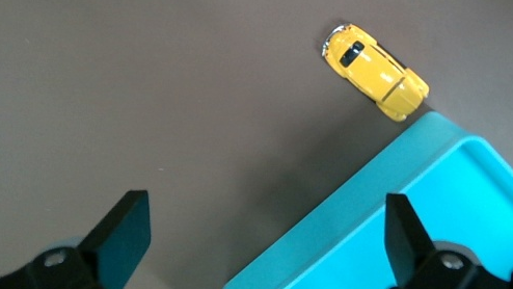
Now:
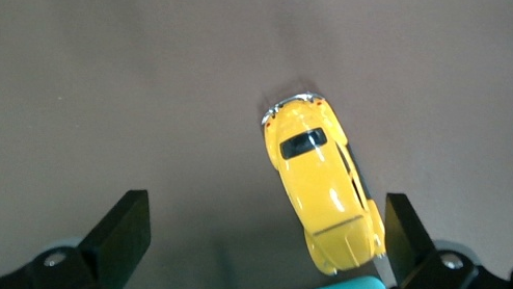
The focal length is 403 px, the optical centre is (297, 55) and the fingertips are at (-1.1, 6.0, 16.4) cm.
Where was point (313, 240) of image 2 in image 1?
[383, 105]
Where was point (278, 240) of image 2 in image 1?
[362, 119]
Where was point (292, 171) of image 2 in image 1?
[353, 73]
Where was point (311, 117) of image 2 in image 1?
[349, 38]
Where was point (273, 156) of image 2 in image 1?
[339, 70]
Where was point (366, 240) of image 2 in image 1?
[413, 90]
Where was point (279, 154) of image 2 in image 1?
[342, 67]
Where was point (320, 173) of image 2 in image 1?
[369, 66]
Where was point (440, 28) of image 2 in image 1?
out of view
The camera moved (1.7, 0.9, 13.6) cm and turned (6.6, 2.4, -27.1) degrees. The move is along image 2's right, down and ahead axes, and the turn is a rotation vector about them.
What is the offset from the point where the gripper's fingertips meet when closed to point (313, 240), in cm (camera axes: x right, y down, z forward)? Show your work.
In image 1: (383, 105)
Lens distortion: small
Corrected for the turn = (383, 105) rotated by (-6.6, -2.4, 27.1) degrees = (324, 182)
Parallax in y = 182 - 240 = -58 px
Pixels from centre = 182 - 55 = 127 px
Depth = (focal length * move down - pixels from centre * move ahead) / parallax = (403 * 0.9 - 127 * 13.6) / (-58) = (362.7 - 1727.2) / (-58) = -1364.5 / (-58) = 23.5 cm
Right of the camera = (x - centre x) * depth / focal length = (313 - 297) * 23.5 / 403 = 0.9 cm
Down from the camera = (y - centre y) * depth / focal length = (240 - 55) * 23.5 / 403 = 10.8 cm
From the fingertips = (right, down, depth) - fingertips = (0.9, 10.8, 23.5) - (-1.1, 6.0, 16.4) = (2.0, 4.8, 7.1) cm
Is that point where the fingertips would close? no
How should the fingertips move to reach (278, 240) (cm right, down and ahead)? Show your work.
In image 1: (362, 119)
Lens distortion: small
Corrected for the turn = (362, 119) rotated by (-6.6, -2.4, 27.1) degrees = (299, 185)
Parallax in y = 185 - 240 = -55 px
Pixels from centre = 185 - 55 = 130 px
Depth = (focal length * move down - pixels from centre * move ahead) / parallax = (403 * 0.9 - 130 * 13.6) / (-55) = (362.7 - 1768) / (-55) = -1405.3 / (-55) = 25.6 cm
Right of the camera = (x - centre x) * depth / focal length = (278 - 297) * 25.6 / 403 = -1.2 cm
Down from the camera = (y - centre y) * depth / focal length = (240 - 55) * 25.6 / 403 = 11.8 cm
From the fingertips = (right, down, depth) - fingertips = (-1.2, 11.8, 25.6) - (-1.1, 6.0, 16.4) = (-0.1, 5.8, 9.2) cm
Is that point where the fingertips would close? no
